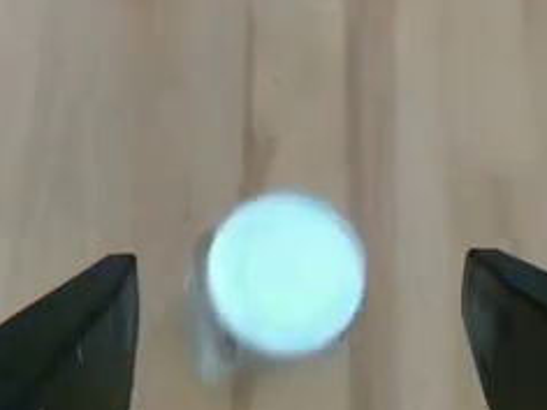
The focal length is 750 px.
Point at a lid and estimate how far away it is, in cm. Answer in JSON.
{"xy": [283, 272], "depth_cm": 21.1}
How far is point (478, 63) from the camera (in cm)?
36.9
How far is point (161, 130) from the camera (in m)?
0.337
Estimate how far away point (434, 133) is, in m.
0.352
